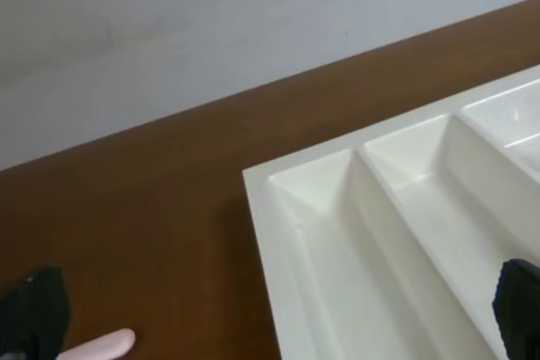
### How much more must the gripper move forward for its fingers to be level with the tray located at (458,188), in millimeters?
Roughly 230 mm ahead of the tips.

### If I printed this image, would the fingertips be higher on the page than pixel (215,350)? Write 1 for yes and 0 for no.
1.

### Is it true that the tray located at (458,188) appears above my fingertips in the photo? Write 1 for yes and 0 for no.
1.

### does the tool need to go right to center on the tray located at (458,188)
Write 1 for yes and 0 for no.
1

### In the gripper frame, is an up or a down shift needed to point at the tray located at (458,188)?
The gripper should go down.

